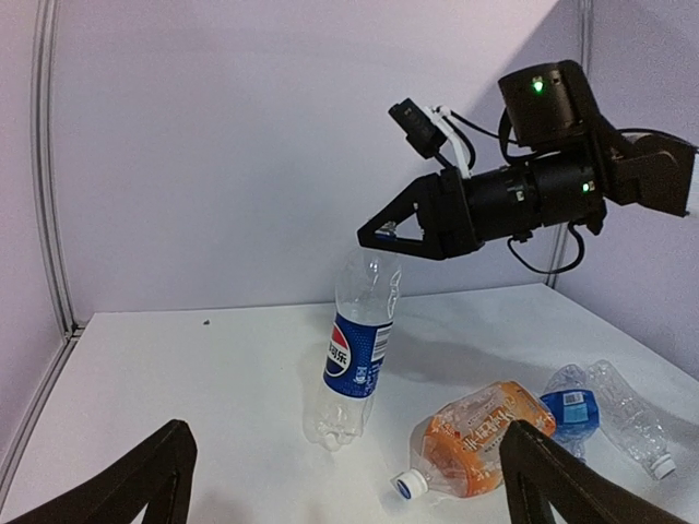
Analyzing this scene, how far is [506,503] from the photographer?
0.316m

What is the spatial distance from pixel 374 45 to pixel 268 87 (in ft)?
0.696

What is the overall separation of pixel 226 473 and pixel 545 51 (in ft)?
3.353

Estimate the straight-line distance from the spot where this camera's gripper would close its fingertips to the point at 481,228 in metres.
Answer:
0.226

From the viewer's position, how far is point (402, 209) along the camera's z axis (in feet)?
0.974

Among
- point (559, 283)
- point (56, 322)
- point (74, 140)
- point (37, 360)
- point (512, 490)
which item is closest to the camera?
point (512, 490)

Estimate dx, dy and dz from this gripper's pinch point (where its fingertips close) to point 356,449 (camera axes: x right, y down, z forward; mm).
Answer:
(11, 174, 306)

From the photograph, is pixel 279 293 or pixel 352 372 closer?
pixel 352 372

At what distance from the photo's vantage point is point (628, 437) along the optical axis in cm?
38.1

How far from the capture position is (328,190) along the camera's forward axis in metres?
0.682

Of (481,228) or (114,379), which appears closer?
(481,228)

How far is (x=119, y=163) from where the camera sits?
54.6cm

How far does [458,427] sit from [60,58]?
81.6 centimetres

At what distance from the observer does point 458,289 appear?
0.863 metres

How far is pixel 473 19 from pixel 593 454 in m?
0.810

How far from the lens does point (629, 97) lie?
66.6 cm

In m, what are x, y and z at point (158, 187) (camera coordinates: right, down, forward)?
(-0.327, -0.120, 0.584)

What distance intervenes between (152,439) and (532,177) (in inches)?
11.18

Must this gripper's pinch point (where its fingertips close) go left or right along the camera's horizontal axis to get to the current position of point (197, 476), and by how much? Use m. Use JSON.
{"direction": "left", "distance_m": 0.162}

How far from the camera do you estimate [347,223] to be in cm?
71.8

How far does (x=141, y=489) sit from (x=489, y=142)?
2.743ft

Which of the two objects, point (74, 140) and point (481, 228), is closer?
point (481, 228)

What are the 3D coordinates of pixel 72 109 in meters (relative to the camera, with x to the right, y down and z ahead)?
(-0.470, -0.251, 0.484)

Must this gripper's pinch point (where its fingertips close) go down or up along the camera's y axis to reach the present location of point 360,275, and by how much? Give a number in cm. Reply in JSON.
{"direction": "up", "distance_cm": 3.6}

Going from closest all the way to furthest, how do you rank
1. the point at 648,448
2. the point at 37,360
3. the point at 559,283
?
the point at 648,448, the point at 37,360, the point at 559,283

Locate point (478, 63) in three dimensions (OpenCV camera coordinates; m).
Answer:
(0.278, -0.407, 0.682)

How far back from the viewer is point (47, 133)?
1.550 feet
